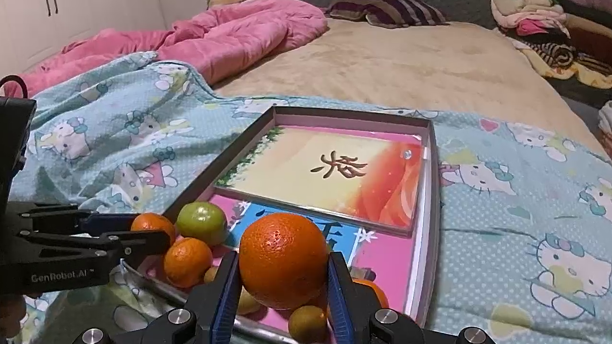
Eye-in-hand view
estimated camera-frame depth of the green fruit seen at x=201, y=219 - 9.4 inches
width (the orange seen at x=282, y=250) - 1.3 inches
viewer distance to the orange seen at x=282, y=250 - 4.1 inches
